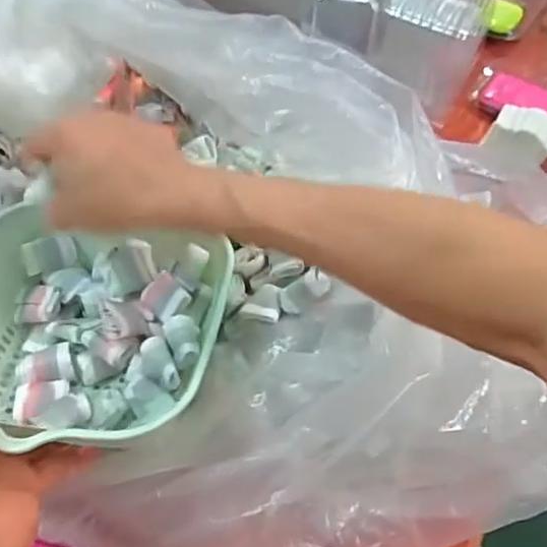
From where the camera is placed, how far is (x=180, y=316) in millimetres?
375

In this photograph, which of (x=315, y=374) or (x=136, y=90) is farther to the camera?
(x=136, y=90)

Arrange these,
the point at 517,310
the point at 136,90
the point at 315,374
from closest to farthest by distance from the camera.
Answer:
1. the point at 517,310
2. the point at 315,374
3. the point at 136,90

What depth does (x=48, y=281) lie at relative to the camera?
0.425m

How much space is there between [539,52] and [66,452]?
535 millimetres

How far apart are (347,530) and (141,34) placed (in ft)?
1.135

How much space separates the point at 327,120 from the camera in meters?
0.415

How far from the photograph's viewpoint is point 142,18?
0.398m

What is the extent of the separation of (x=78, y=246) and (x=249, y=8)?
0.279 metres

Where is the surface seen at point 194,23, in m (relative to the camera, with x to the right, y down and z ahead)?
(-0.052, -0.167, 0.399)

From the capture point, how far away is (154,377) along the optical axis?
1.222 ft

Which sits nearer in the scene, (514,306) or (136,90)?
(514,306)

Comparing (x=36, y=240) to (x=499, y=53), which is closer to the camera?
(x=36, y=240)

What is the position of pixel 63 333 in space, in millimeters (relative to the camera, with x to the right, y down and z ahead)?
(-131, 37, 391)

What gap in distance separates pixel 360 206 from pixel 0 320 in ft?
0.852

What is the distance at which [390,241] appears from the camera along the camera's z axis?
260 mm

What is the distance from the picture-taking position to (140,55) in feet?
1.418

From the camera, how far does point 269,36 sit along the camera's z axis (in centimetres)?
40.8

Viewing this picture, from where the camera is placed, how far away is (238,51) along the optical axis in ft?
1.339

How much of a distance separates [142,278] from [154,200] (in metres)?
0.094

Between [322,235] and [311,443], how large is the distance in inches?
5.94

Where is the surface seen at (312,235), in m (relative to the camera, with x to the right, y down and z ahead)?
(0.019, -0.018, 0.278)

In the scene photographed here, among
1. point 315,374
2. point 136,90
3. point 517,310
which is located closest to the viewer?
point 517,310
